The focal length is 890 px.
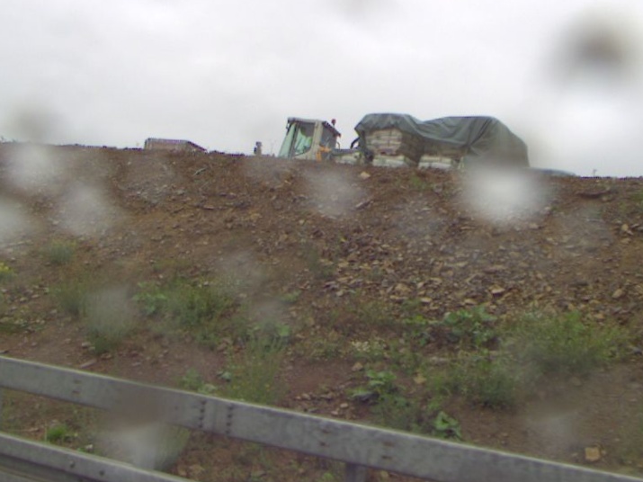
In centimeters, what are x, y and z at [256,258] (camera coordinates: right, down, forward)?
(-102, 27, 1397)

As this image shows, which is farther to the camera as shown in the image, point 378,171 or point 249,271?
point 378,171

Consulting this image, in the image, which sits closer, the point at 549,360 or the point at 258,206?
the point at 549,360

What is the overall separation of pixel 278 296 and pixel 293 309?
0.50 m

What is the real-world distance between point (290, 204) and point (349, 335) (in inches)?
197

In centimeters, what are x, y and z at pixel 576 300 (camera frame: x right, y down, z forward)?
(314, 72, 1099)

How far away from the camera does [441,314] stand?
36.9ft

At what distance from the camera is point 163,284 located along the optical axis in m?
13.2

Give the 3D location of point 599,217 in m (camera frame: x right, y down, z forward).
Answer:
(4.04, -0.31, 13.06)

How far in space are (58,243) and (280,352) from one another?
6.64 meters

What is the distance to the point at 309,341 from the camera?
10886mm

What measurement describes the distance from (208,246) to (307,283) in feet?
8.87

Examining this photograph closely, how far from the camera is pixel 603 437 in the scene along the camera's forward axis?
830 centimetres

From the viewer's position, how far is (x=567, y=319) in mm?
10493

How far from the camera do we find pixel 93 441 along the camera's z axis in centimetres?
880

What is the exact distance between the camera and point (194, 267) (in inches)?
552

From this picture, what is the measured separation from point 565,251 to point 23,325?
7652mm

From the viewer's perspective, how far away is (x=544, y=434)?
845 cm

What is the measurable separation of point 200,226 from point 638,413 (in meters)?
8.80

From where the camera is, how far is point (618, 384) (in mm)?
9224

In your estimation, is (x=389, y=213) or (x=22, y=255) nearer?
(x=389, y=213)

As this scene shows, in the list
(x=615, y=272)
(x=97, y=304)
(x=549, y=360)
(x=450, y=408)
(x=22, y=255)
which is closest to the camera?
(x=450, y=408)

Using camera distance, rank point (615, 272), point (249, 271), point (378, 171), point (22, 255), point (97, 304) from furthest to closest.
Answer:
point (378, 171)
point (22, 255)
point (249, 271)
point (97, 304)
point (615, 272)
